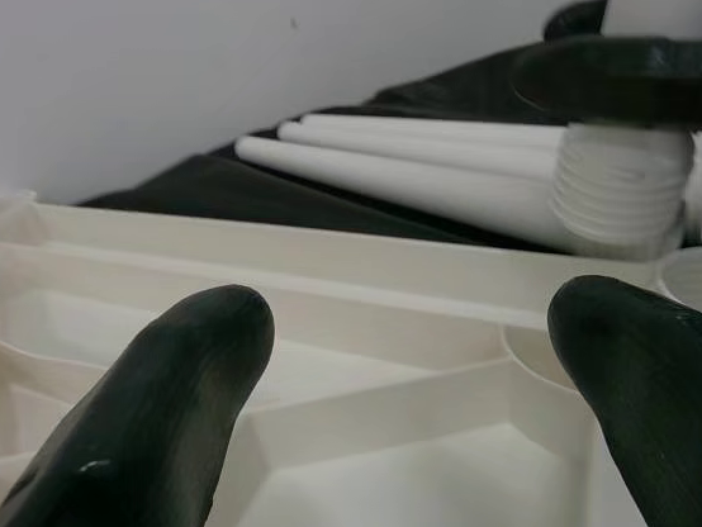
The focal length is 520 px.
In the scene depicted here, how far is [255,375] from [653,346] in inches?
2.59

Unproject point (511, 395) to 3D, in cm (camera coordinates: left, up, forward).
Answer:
(-5.8, -4.8, 18.6)

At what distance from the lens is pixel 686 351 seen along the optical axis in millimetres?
67

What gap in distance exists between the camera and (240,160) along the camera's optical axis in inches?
18.19

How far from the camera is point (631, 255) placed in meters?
0.21

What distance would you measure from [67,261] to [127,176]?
0.609ft

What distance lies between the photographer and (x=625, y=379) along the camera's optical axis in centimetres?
7.8

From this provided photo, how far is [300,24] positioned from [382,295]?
0.42 m

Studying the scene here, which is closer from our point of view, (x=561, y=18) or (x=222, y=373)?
(x=222, y=373)

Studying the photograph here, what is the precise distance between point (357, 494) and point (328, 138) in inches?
12.41

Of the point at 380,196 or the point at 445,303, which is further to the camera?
the point at 380,196

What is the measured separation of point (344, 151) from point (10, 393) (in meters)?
0.27

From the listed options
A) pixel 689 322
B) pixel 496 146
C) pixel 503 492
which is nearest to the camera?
pixel 689 322

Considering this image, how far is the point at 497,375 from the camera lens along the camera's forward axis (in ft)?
0.62

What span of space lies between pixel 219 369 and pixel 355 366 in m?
0.15

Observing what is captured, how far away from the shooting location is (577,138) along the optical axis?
0.634 ft

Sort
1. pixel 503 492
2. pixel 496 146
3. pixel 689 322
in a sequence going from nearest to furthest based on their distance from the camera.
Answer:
pixel 689 322 < pixel 503 492 < pixel 496 146

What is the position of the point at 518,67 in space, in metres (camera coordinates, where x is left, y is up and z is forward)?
(-0.059, 0.068, 0.179)

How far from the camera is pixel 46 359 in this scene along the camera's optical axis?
0.766 feet

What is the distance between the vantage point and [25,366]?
9.38 inches

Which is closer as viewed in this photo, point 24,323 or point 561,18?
point 561,18

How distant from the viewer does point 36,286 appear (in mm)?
319

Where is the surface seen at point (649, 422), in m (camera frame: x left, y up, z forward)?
(-0.042, -0.022, 0.071)
